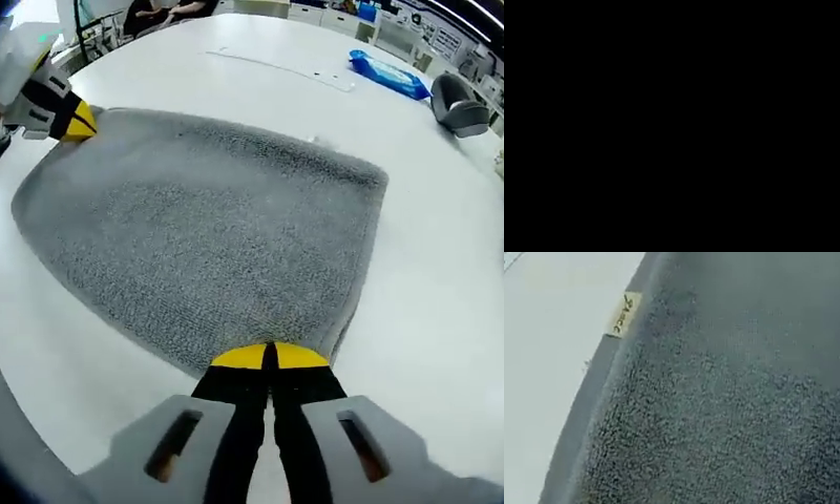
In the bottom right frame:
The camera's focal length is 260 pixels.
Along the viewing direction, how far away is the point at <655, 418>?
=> 12.7 cm.
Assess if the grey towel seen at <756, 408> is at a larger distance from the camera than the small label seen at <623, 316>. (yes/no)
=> No.
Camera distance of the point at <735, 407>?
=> 12.5 cm.
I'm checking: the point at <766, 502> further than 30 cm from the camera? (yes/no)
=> No.
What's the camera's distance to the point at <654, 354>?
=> 14.1 cm.
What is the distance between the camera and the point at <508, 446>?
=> 14.5 cm.
